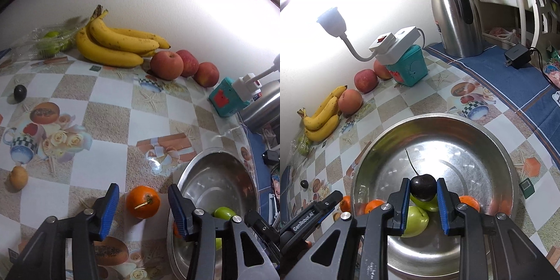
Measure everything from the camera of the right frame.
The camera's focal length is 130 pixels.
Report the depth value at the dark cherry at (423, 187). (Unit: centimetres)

11.8 cm.

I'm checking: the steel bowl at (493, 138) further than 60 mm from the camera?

Yes.

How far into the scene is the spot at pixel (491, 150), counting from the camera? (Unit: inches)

5.9 in.

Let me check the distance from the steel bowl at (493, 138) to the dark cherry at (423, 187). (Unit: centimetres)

10.5 cm.

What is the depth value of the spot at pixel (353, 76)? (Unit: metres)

0.377 m.

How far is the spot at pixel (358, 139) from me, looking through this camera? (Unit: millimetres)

279 mm.

